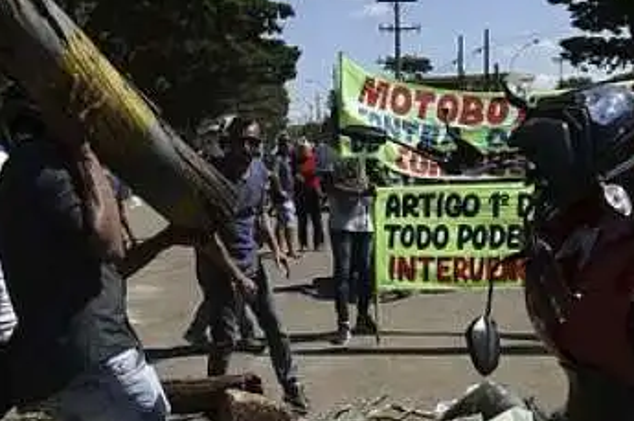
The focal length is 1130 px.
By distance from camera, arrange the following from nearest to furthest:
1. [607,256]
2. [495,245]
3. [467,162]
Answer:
[607,256], [467,162], [495,245]

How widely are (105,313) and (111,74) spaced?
0.77 meters

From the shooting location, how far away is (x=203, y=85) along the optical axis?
4272 centimetres

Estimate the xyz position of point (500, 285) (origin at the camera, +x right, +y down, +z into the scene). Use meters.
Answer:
(1.94, 0.80, 11.82)

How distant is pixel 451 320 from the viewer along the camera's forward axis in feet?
34.3

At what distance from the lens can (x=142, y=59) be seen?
38.5 meters

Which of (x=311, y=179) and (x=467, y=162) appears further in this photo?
(x=311, y=179)

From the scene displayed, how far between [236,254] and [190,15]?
30.5 m

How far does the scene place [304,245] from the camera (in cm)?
1926

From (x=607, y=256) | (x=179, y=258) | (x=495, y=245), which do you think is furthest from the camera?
(x=179, y=258)

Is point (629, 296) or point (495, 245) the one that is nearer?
point (629, 296)

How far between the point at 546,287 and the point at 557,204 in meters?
0.26

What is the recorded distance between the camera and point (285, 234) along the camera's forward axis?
15694 millimetres

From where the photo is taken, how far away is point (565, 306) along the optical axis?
3389 millimetres

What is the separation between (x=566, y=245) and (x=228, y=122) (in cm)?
504

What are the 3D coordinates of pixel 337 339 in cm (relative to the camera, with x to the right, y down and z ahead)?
(17, 110, 955)

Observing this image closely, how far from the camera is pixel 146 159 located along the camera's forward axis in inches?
145

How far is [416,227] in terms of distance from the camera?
31.2 ft

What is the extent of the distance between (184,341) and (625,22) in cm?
3752

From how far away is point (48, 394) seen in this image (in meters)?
3.49

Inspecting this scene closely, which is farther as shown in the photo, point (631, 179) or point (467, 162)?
point (467, 162)

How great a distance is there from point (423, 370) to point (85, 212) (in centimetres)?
511

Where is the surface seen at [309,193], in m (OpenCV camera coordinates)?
(-0.12, -0.27, 19.19)
